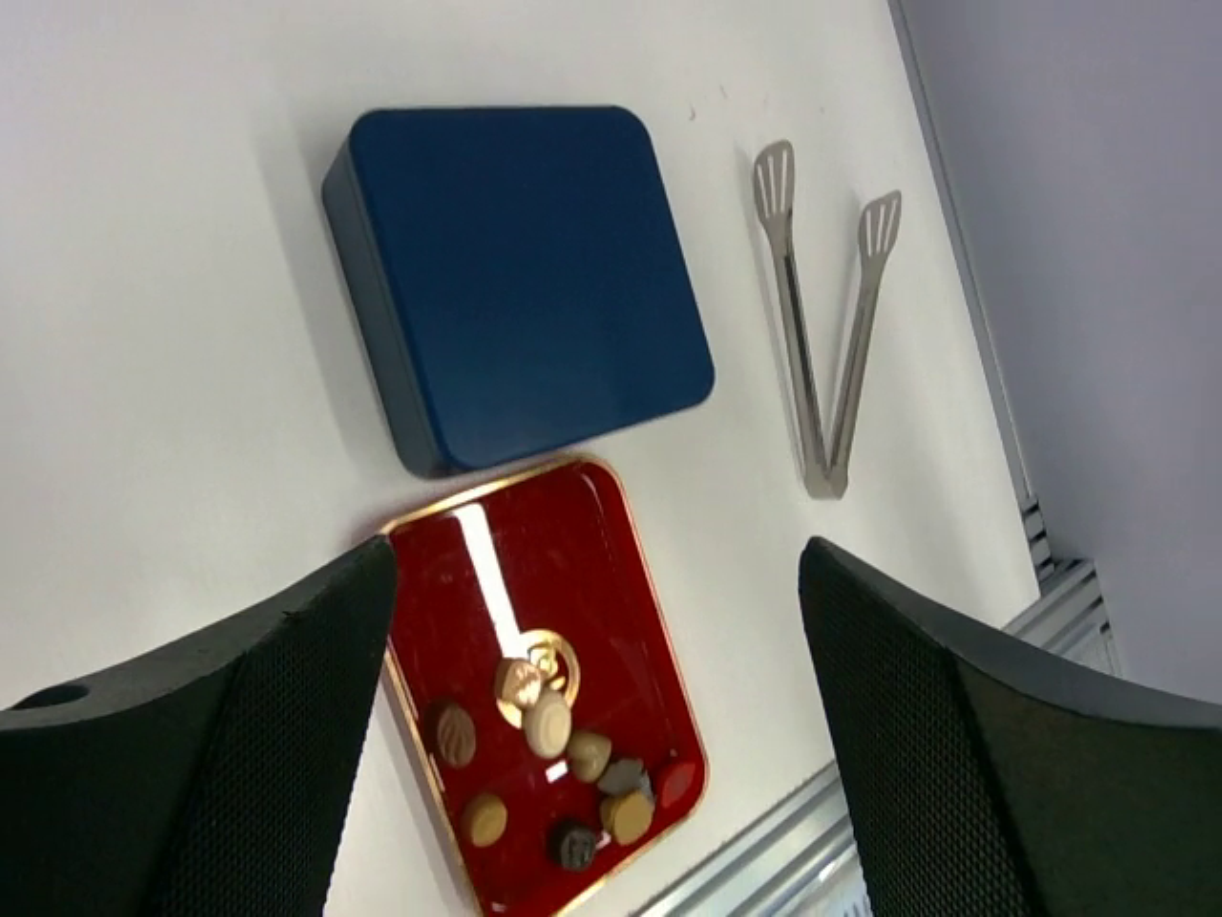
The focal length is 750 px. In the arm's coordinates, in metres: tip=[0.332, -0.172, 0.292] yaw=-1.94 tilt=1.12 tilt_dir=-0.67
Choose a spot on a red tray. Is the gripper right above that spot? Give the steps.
Red tray: pixel (527, 562)
Spot straight below the gripper: (313, 570)
Offset right in the image ≈ 0.121 m
Offset up in the image ≈ 0.006 m
Image right, in the arm's axes = (cos(yaw), sin(yaw)) = (cos(-1.94), sin(-1.94)) = (-0.361, -0.933)
Image up, in the arm's axes = (-sin(yaw), cos(yaw)) = (0.933, -0.361)
Move = offset right · image right + offset up · image up = 0.121 · (-0.361, -0.933) + 0.006 · (0.933, -0.361) = (-0.038, -0.115) m
Target = tip + move = (0.332, -0.172) + (-0.038, -0.115) = (0.294, -0.287) m
Length of the move = √((-0.038)² + (-0.115)²) = 0.121 m
Lined up (within 0.02 m)? 0.121 ≥ 0.02, so no
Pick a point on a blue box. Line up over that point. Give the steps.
Blue box: pixel (506, 239)
Spot straight below the gripper: (313, 570)
Offset right in the image ≈ 0.072 m
Offset up in the image ≈ 0.171 m
Image right, in the arm's axes = (cos(yaw), sin(yaw)) = (cos(-1.94), sin(-1.94)) = (-0.361, -0.933)
Image up, in the arm's axes = (-sin(yaw), cos(yaw)) = (0.933, -0.361)
Move = offset right · image right + offset up · image up = 0.072 · (-0.361, -0.933) + 0.171 · (0.933, -0.361) = (0.134, -0.129) m
Target = tip + move = (0.332, -0.172) + (0.134, -0.129) = (0.466, -0.301) m
Length of the move = √(0.134² + (-0.129)²) = 0.186 m
Lined up before the move (within 0.02 m)? 0.186 ≥ 0.02, so no
